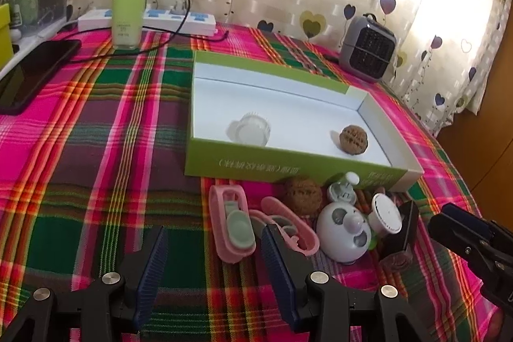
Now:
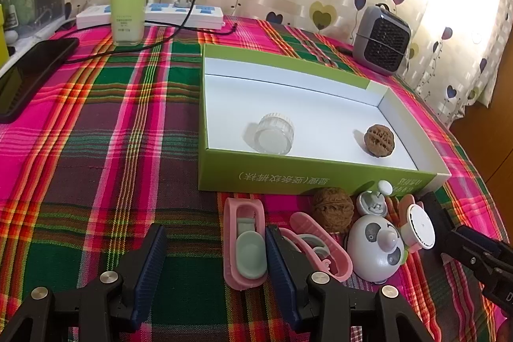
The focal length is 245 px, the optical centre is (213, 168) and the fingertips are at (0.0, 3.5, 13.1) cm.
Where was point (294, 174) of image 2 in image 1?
[267, 163]
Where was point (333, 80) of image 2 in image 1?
[315, 86]
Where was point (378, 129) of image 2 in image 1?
[352, 129]
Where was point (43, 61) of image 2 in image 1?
[49, 60]
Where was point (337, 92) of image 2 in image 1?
[318, 97]
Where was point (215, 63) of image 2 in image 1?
[204, 68]
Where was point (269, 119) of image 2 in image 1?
[248, 116]
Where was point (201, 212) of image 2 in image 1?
[186, 193]
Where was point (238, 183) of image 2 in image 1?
[218, 169]
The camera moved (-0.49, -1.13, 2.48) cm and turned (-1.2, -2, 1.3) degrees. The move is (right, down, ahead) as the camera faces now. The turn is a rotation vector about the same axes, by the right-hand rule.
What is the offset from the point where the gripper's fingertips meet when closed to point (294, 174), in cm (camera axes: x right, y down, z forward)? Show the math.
Match in image 1: (267, 163)
Lens distortion: too large to triangulate
Depth ≈ 13.6 cm
Right of the camera = (x - centre x) · depth / focal length = (294 - 213) · 13.6 / 245 = 4.5 cm
Down from the camera = (y - centre y) · depth / focal length = (174 - 168) · 13.6 / 245 = 0.3 cm
From the fingertips = (right, down, depth) - fingertips = (4.5, 0.3, 13.6) - (0.0, 3.5, 13.1) = (4.5, -3.2, 0.5) cm
Between the fingers? no
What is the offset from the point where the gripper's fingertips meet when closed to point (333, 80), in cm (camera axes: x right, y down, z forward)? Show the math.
Match in image 1: (315, 86)
Lens distortion: too large to triangulate
Depth ≈ 24.0 cm
Right of the camera ≈ 13.6 cm
Down from the camera ≈ -9.9 cm
From the fingertips = (right, down, depth) - fingertips = (13.6, -9.9, 24.0) - (0.0, 3.5, 13.1) = (13.6, -13.4, 10.9) cm
Between the fingers? no
